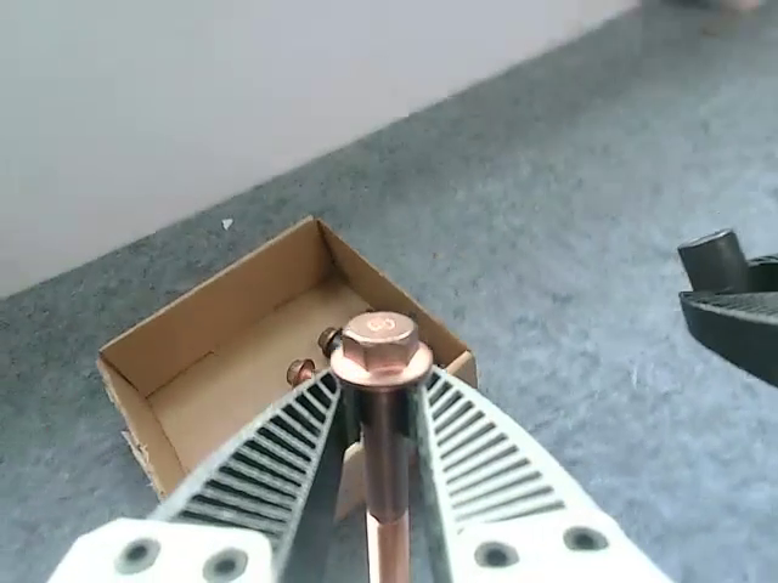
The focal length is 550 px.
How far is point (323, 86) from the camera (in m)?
0.443
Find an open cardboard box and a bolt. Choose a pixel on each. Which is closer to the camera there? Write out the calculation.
Open cardboard box: pixel (220, 310), depth ≈ 34.1 cm
Bolt: pixel (381, 352), depth ≈ 11.1 cm
Compare the depths: 11.1 < 34.1
Closer to the camera: bolt
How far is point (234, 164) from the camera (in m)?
0.450
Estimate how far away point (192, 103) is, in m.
0.404
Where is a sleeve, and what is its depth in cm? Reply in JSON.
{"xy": [716, 258], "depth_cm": 18.2}
